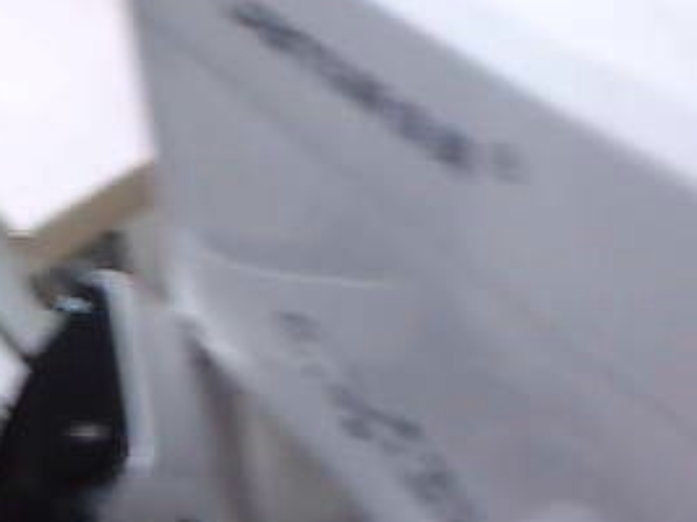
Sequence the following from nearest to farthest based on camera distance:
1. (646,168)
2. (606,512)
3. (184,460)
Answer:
(646,168), (606,512), (184,460)

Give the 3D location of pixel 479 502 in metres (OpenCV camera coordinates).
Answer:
(0.024, 0.045, 0.231)

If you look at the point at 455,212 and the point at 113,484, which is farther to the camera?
the point at 113,484

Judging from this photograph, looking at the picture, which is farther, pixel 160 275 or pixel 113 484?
pixel 160 275

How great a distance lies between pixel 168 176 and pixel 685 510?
0.140 metres

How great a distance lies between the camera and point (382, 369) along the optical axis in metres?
0.235

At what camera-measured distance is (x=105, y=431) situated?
27.8cm

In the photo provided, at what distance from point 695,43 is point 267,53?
76 mm

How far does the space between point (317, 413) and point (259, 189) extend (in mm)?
61

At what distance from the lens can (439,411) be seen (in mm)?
225

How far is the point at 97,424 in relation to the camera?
0.280 m

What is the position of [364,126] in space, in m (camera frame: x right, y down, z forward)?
(0.003, -0.022, 0.193)

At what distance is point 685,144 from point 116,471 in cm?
17.0

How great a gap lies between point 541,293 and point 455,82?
34 mm

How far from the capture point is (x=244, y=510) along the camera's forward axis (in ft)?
1.199

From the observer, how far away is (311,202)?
0.726 ft

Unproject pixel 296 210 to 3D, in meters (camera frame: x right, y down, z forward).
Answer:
(-0.010, -0.010, 0.228)

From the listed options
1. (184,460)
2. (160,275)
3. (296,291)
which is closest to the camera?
(296,291)

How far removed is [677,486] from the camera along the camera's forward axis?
7.11 inches

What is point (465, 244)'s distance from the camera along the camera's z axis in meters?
0.188

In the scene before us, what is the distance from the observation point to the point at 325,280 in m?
0.235

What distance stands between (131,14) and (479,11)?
100 mm

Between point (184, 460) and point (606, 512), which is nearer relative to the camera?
point (606, 512)
